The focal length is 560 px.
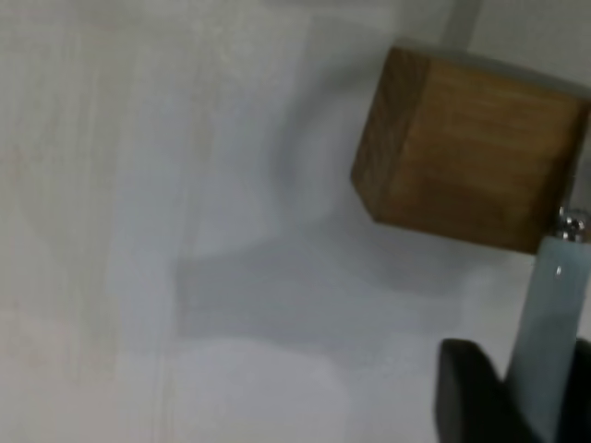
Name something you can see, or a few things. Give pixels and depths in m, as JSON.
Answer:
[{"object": "blue spoon", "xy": [548, 341], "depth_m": 0.102}]

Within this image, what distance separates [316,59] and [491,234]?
54 millimetres

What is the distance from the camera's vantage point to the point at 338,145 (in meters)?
0.13

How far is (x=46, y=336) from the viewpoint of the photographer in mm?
144

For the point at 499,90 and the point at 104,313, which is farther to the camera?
the point at 104,313

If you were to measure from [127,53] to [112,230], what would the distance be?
4.2 centimetres

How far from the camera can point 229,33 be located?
12.2 centimetres

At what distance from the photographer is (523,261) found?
5.86 inches

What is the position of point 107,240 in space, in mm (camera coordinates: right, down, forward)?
(-44, 3, 137)

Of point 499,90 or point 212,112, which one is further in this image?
point 212,112

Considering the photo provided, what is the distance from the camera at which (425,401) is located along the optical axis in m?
0.16

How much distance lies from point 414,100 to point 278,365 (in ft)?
0.27

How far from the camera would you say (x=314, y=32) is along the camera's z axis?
0.12m

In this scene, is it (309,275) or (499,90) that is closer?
(499,90)

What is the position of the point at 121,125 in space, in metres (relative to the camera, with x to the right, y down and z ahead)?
(-0.038, -0.023, 0.127)

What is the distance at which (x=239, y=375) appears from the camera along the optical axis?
0.504 feet

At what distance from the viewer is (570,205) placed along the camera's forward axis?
10.3cm

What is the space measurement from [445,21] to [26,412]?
144 mm
